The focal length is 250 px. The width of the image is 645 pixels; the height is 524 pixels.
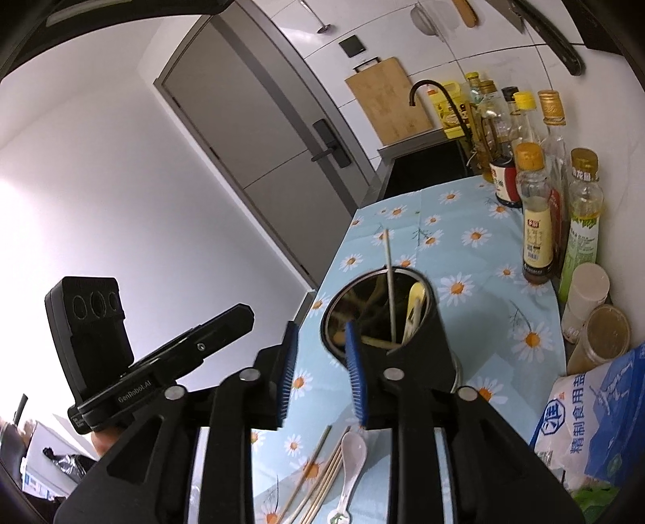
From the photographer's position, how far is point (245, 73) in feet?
3.166

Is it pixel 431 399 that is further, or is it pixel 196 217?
pixel 196 217

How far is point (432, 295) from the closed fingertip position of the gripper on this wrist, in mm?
106

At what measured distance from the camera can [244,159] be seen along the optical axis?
1396 mm

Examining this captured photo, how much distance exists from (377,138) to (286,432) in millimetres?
1161

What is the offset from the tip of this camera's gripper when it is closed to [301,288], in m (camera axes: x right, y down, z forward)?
(-0.157, 0.137, 1.938)

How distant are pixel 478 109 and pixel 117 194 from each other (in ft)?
5.236

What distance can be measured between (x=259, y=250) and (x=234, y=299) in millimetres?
412

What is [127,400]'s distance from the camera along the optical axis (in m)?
0.089

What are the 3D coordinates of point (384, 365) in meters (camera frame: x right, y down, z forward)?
(0.025, 0.037, 0.087)

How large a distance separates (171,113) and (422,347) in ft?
6.177

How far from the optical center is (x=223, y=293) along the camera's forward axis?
4.951 ft

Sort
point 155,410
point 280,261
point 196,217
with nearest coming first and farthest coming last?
1. point 155,410
2. point 196,217
3. point 280,261

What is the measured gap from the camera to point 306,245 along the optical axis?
69.42 inches

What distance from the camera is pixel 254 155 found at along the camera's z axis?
4.439ft

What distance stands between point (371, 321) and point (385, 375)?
184 mm

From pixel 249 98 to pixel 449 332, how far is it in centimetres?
139.1

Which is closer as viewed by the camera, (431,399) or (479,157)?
(431,399)

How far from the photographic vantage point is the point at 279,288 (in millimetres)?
1878

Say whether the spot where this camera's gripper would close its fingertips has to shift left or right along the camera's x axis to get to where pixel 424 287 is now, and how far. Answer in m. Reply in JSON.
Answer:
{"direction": "right", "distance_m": 0.087}

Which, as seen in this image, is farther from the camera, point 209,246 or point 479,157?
point 209,246

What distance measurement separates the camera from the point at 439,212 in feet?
1.729

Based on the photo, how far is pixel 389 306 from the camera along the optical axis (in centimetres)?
26.1

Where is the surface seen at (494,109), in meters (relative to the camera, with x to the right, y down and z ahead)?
(0.321, -0.290, 0.298)

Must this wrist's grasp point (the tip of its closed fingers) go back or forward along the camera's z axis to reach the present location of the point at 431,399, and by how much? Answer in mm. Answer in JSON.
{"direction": "back", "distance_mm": 61}

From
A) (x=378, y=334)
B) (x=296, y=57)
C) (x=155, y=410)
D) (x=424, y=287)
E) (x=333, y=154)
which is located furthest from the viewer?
(x=333, y=154)

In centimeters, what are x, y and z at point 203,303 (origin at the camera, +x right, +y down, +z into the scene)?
(-70.9, 22.0, 138.4)
